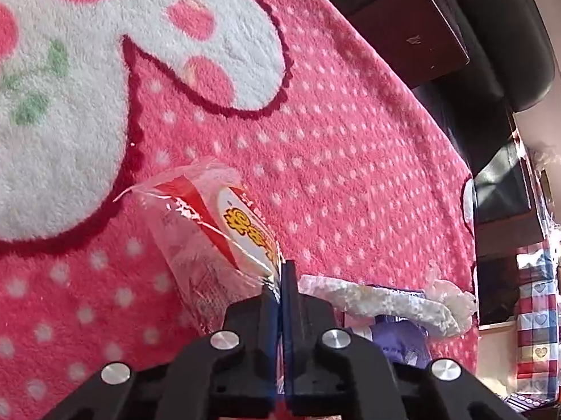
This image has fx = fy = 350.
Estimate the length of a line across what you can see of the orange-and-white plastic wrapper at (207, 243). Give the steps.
Real span ≈ 4.1 cm
Endpoints: (167, 261), (263, 218)
Span in pixels = √((263 − 167)² + (261 − 218)²) = 105 px
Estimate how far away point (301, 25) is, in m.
0.256
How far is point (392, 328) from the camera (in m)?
0.166
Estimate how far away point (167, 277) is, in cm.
13.5
